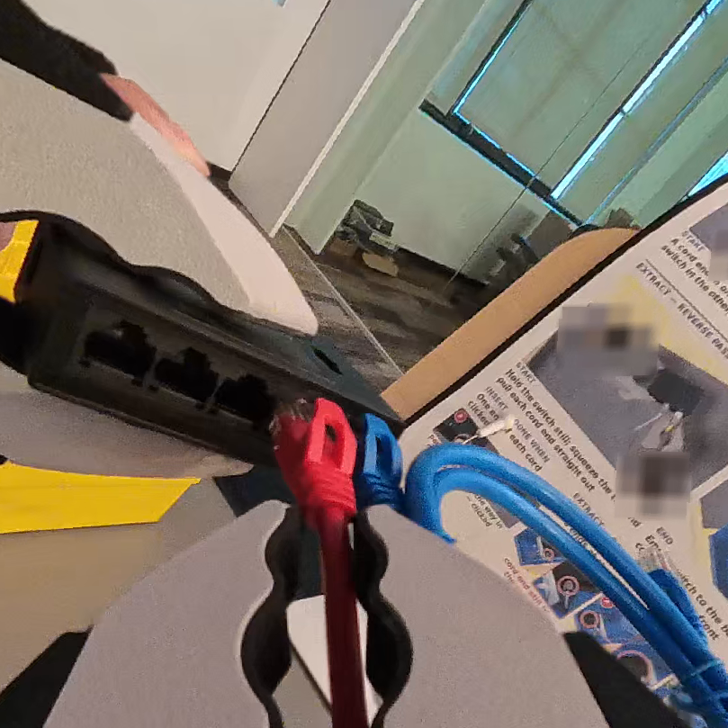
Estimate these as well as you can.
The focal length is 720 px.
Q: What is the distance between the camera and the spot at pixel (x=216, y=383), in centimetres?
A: 15.4 centimetres
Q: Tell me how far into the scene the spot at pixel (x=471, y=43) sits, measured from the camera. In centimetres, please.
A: 434.8 centimetres
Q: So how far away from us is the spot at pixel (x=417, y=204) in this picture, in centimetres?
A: 480.0 centimetres
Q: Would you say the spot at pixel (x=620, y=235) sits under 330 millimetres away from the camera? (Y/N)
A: N
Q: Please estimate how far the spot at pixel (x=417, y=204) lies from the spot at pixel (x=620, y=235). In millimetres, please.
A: 4388 millimetres
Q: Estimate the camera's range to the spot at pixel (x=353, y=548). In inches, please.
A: 4.8 inches
